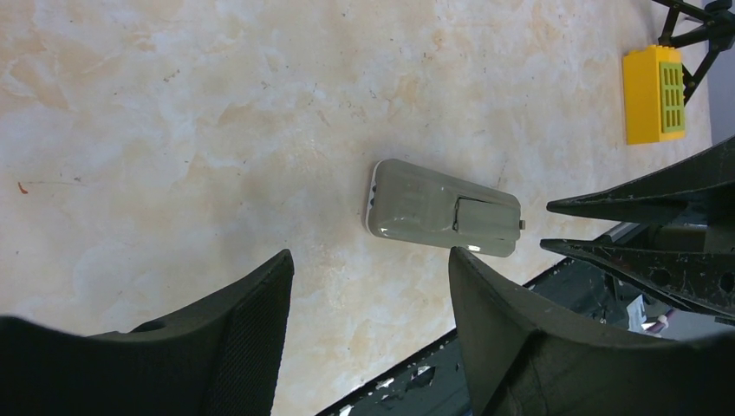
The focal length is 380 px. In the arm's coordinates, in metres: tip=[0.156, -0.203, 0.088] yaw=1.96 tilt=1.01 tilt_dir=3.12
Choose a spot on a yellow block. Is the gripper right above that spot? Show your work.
Yellow block: pixel (641, 62)
Going straight down, the gripper lands at: (300, 244)
Offset right in the image ~ 0.370 m
Offset up in the image ~ 0.179 m
Image right, in the arm's axes = (cos(yaw), sin(yaw)) = (cos(1.96), sin(1.96)) = (-0.379, 0.925)
Image up, in the arm's axes = (-sin(yaw), cos(yaw)) = (-0.925, -0.379)
Move = offset right * image right + offset up * image up = 0.370 * (-0.379, 0.925) + 0.179 * (-0.925, -0.379) = (-0.306, 0.274) m
New position = tip + move = (0.156, -0.203) + (-0.306, 0.274) = (-0.150, 0.071) m
Distance to move = sqrt((-0.306)**2 + 0.274**2) = 0.411 m
Lined up (within 0.02 m)? 0.411 >= 0.02, so no
